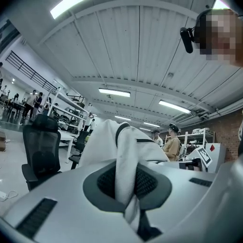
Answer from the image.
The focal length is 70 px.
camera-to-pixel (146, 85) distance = 2.01 metres
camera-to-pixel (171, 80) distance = 1.58 metres
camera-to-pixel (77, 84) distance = 2.93 metres
